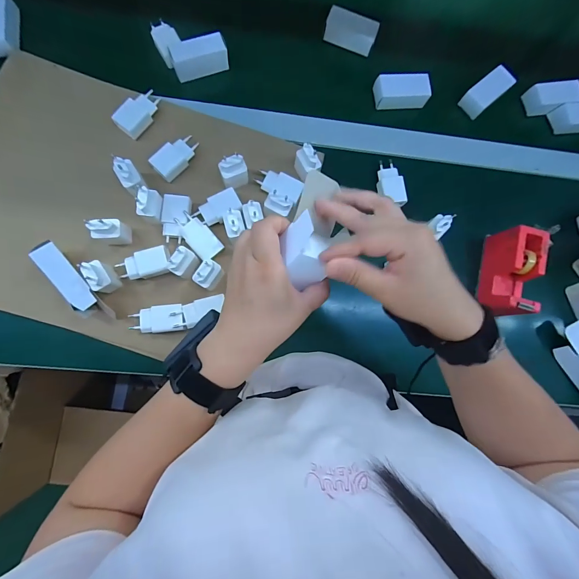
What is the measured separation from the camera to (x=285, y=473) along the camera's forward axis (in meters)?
0.19

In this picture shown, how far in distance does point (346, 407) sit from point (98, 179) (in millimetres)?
616

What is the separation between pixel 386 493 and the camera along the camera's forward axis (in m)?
0.18

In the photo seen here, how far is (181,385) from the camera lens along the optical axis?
0.837 feet

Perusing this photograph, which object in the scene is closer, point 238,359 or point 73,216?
point 238,359

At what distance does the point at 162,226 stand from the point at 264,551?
436mm

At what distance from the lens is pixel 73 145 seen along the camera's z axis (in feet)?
1.84

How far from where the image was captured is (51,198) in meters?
0.55

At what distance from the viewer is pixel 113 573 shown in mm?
149

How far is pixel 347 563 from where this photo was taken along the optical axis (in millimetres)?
147

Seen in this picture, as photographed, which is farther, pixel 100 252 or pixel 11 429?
pixel 11 429

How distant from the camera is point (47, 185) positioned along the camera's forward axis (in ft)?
1.77

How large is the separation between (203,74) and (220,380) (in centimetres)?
53.5

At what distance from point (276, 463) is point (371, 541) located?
6.4cm

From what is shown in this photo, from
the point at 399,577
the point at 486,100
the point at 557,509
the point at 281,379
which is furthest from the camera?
the point at 486,100

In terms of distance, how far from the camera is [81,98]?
54.8 cm

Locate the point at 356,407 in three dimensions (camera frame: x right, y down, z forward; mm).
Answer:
(55, 97, 258)

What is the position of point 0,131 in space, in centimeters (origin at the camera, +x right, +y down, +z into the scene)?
(-44.4, -24.4, 48.2)

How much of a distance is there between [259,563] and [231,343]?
14.2 cm

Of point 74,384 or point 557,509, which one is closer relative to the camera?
point 557,509

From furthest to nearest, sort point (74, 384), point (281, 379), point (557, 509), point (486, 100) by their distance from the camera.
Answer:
point (74, 384) > point (486, 100) > point (281, 379) > point (557, 509)

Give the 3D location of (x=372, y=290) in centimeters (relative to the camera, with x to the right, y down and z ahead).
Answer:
(6.4, 0.1, 23.9)

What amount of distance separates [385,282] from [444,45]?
1.08 m
